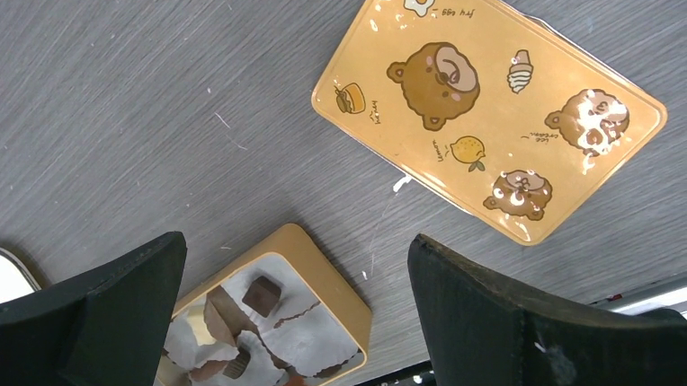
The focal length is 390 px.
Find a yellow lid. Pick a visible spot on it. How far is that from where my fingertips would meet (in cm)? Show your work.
Where the fingertips would meet: at (293, 241), depth ≈ 14.9 cm
Yellow lid: at (500, 109), depth ≈ 24.5 cm
Forward = object depth − fingertip depth = 24.5 − 14.9 = 9.6 cm
Right of the fingertips ≈ 13.0 cm
Down from the fingertips ≈ -7.2 cm
Distance = √(forward² + right² + down²) = √(9.6² + 13.0² + (-7.2)²) = 17.7 cm
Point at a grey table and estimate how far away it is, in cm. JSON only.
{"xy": [104, 109], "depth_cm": 33.4}
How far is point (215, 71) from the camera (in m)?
0.298
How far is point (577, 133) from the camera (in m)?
0.238
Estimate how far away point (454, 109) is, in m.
0.253
